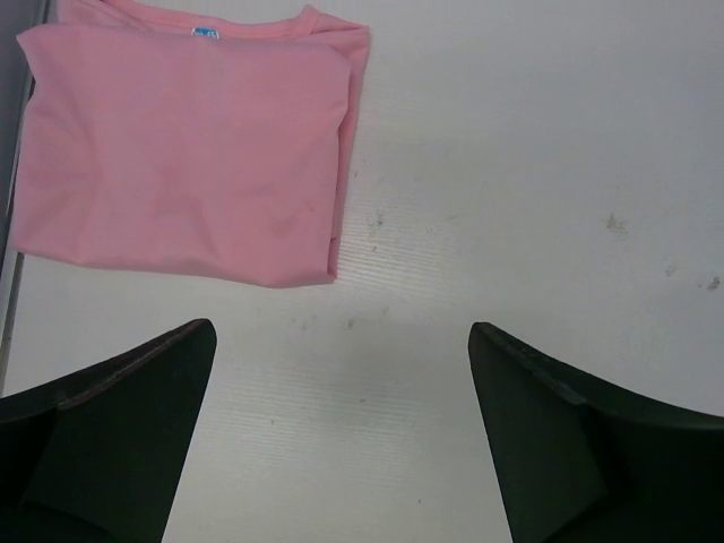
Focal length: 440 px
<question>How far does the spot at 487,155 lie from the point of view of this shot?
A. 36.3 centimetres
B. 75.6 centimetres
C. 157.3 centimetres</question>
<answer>A. 36.3 centimetres</answer>
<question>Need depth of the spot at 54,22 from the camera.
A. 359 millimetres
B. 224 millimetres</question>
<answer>A. 359 millimetres</answer>
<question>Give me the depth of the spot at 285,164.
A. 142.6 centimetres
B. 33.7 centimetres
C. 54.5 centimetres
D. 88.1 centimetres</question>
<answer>B. 33.7 centimetres</answer>
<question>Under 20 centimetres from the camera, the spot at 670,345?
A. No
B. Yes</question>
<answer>A. No</answer>
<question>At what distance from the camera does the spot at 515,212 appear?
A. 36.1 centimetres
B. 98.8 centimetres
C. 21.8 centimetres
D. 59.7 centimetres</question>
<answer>A. 36.1 centimetres</answer>
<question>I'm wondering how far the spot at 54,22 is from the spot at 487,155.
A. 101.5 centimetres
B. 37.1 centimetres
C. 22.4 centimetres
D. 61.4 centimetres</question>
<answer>B. 37.1 centimetres</answer>
